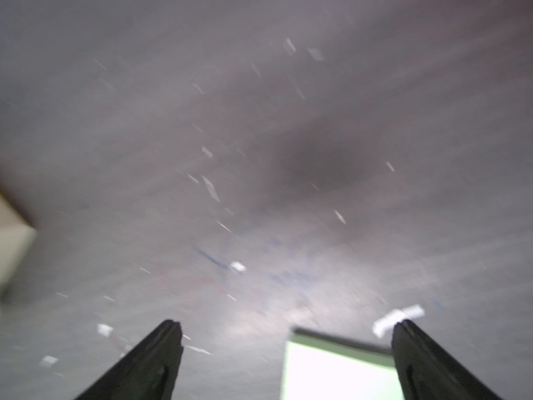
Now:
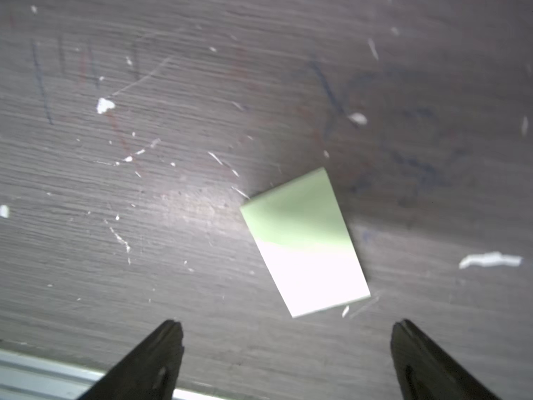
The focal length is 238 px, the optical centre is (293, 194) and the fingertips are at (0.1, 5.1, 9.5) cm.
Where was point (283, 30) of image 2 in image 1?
[171, 240]
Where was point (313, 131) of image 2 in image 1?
[218, 288]
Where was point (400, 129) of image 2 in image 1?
[265, 260]
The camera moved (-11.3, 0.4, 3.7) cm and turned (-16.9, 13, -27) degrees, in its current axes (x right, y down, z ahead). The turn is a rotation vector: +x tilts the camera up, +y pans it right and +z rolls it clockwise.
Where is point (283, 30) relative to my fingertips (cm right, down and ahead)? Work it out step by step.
Match in image 1: (171, 240)
Lens distortion: small
With the camera's turn undone = (171, 240) rotated by (16.9, -13, 27) degrees = (98, 87)
Shift in x = 98 − 283 = -185 px
Pixels from centre = 98 − 293 = -195 px
Depth = (focal length × move right − pixels from centre × move ahead) / shift = (238 × (-11.3) − (-195) × 3.7) / (-185) = (-2689.4 − (-721.5)) / (-185) = -1967.9 / (-185) = 10.6 cm
Right of the camera ≈ -0.4 cm
Down from the camera ≈ -6.8 cm
Offset = (right, down, depth) − fingertips = (-0.4, -6.8, 10.6) − (0.1, 5.1, 9.5) = (-0.5, -11.9, 1.1) cm
Between the fingers? no
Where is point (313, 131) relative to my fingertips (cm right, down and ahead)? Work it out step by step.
Match in image 1: (218, 288)
Lens distortion: small
With the camera's turn undone = (218, 288) rotated by (16.9, -13, 27) degrees = (138, 163)
Shift in x = 138 − 313 = -175 px
Pixels from centre = 138 − 293 = -155 px
Depth = (focal length × move right − pixels from centre × move ahead) / shift = (238 × (-11.3) − (-155) × 3.7) / (-175) = (-2689.4 − (-573.5)) / (-175) = -2115.9 / (-175) = 12.1 cm
Right of the camera ≈ 1.0 cm
Down from the camera ≈ -3.0 cm
Offset = (right, down, depth) − fingertips = (1.0, -3.0, 12.1) − (0.1, 5.1, 9.5) = (0.9, -8.1, 2.6) cm
Between the fingers? no
